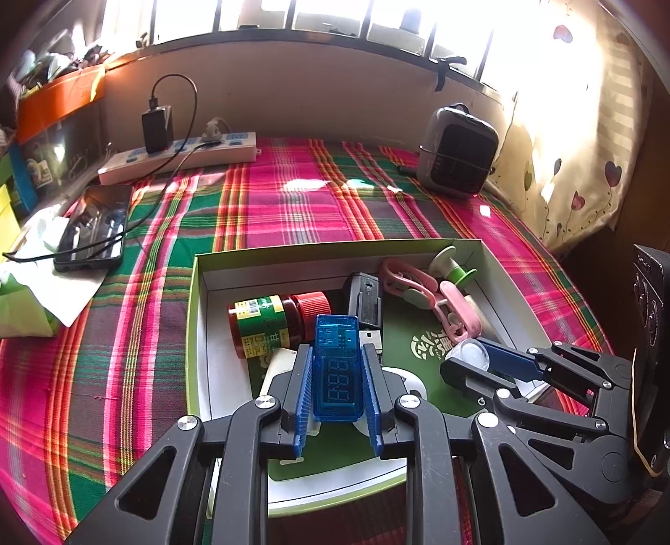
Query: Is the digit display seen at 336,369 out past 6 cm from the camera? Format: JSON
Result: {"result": true}
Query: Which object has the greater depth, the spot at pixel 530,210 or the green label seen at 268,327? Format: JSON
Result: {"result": "spot at pixel 530,210"}
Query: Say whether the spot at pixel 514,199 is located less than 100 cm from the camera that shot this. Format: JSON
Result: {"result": true}
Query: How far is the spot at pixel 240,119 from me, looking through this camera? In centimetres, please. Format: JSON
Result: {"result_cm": 40.7}
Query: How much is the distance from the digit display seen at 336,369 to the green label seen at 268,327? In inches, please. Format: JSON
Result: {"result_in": 1.6}
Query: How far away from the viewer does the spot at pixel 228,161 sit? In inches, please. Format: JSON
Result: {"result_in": 12.4}
